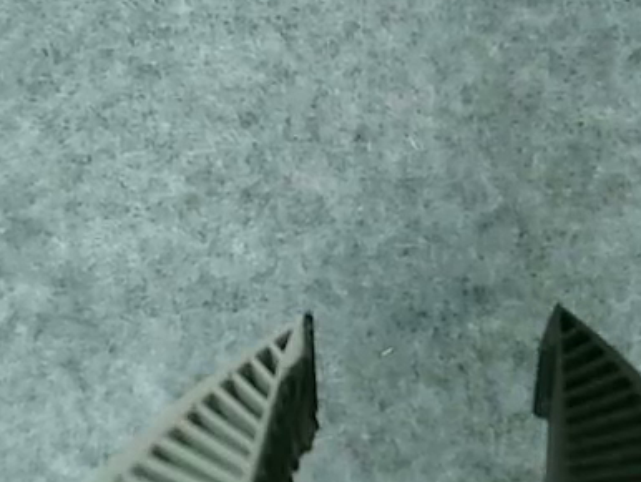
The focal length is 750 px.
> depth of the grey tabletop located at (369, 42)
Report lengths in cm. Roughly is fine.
20 cm
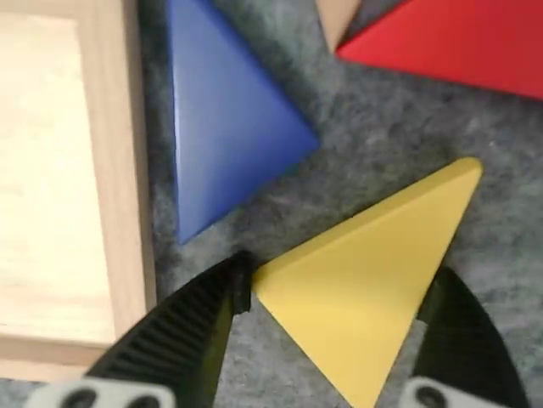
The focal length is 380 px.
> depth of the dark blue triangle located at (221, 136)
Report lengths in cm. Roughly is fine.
9 cm
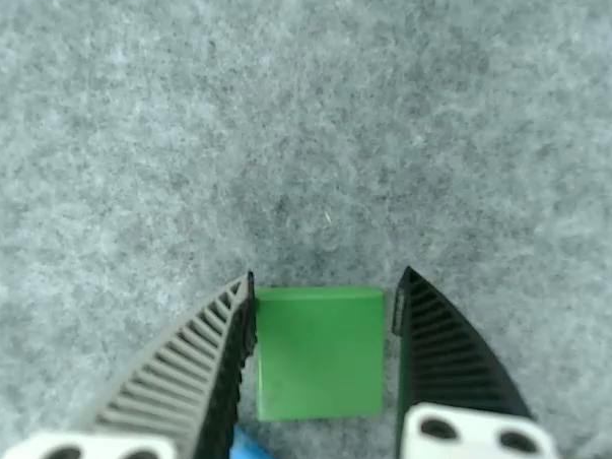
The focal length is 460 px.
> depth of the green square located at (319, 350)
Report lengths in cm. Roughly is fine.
13 cm
